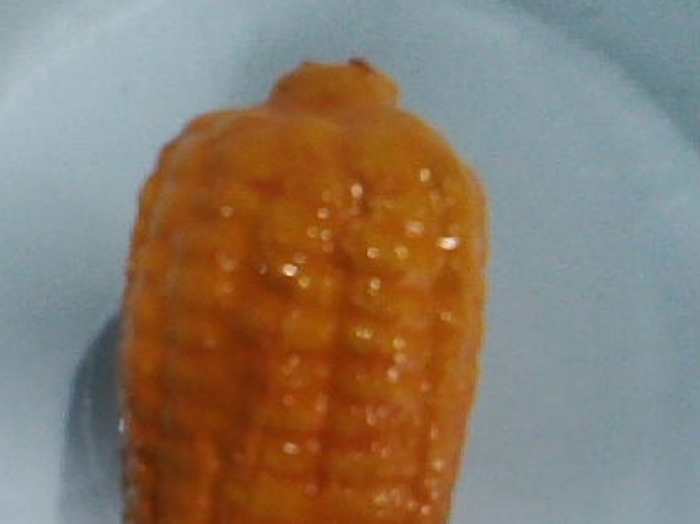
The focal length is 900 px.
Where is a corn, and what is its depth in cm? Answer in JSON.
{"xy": [302, 342], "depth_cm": 9.2}
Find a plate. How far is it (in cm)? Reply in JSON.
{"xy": [658, 435], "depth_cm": 16.2}
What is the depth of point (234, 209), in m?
0.09
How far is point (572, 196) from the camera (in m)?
0.16
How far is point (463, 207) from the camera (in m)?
0.10
